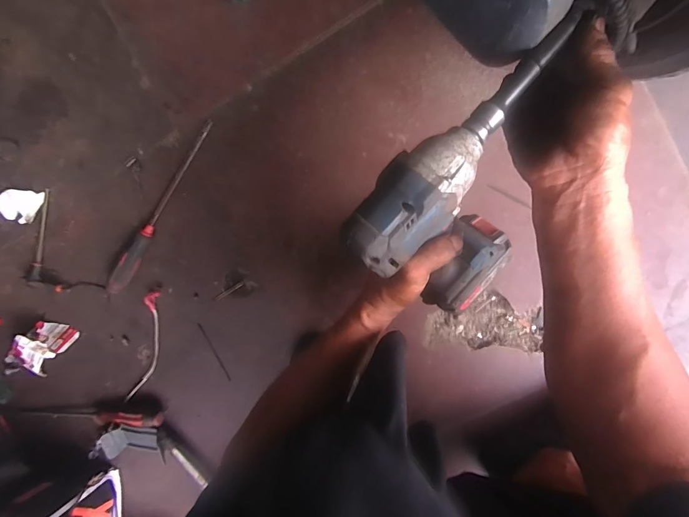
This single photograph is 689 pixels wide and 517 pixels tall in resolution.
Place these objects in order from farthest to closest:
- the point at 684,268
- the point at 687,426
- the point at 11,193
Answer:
the point at 11,193 → the point at 684,268 → the point at 687,426

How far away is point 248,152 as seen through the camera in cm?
55.3

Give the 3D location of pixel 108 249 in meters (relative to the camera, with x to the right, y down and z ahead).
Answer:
(-0.392, -0.015, 0.595)

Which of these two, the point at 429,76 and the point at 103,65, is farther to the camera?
the point at 103,65

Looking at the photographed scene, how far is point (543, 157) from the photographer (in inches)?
10.63

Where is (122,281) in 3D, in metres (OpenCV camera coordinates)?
(-0.363, 0.037, 0.583)

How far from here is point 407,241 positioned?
27.2 cm

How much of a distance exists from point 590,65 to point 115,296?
680mm

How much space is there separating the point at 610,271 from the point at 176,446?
67.4cm

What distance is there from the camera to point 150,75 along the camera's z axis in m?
0.553

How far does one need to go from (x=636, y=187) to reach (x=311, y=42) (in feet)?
1.674

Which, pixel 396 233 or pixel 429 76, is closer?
pixel 396 233

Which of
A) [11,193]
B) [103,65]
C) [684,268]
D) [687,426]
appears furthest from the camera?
[11,193]

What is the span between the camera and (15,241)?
631 millimetres

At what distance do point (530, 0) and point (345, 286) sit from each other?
15.66 inches

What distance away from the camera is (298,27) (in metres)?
0.517

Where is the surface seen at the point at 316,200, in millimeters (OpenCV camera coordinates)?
(-42, -89, 546)

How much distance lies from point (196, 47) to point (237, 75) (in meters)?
0.075

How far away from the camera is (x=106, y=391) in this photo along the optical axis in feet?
2.074

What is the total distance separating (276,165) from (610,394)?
0.482m

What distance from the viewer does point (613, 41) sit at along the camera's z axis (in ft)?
0.875

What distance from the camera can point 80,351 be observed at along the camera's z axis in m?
0.630

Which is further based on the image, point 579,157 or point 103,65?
point 103,65
